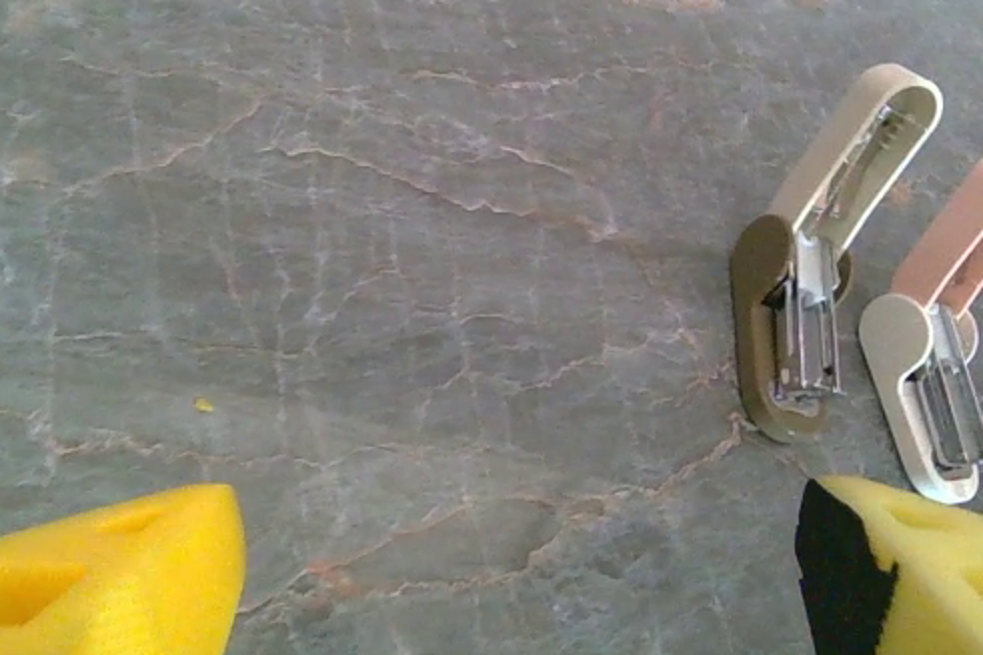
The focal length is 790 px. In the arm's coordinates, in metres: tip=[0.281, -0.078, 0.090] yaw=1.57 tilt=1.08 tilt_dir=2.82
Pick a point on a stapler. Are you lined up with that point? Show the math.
Stapler: pixel (819, 259)
Where the gripper would land if it went straight down: (317, 593)
Offset right in the picture ≈ 0.139 m
Offset up in the picture ≈ 0.099 m
Picture right, in the arm's axes = (cos(yaw), sin(yaw)) = (cos(1.57), sin(1.57)) = (0.001, 1.000)
Picture up, in the arm's axes = (-sin(yaw), cos(yaw)) = (-1.000, 0.001)
Move = offset right × picture right + offset up × picture up = 0.139 × (0.001, 1.000) + 0.099 × (-1.000, 0.001) = (-0.099, 0.139) m
Goal = tip + move = (0.281, -0.078) + (-0.099, 0.139) = (0.182, 0.061) m
Length of the move = √((-0.099)² + 0.139²) = 0.171 m
Lined up (within 0.02 m)? 0.171 ≥ 0.02, so no
